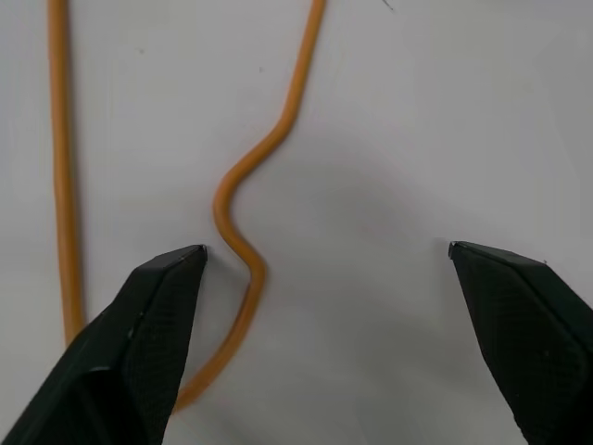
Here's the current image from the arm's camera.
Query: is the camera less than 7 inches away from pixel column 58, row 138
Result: Yes.
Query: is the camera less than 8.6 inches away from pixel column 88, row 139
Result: Yes.
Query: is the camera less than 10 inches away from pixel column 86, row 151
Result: Yes.
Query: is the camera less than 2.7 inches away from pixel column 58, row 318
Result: No.
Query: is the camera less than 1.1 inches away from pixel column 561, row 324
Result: No.
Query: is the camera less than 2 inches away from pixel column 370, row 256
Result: No.
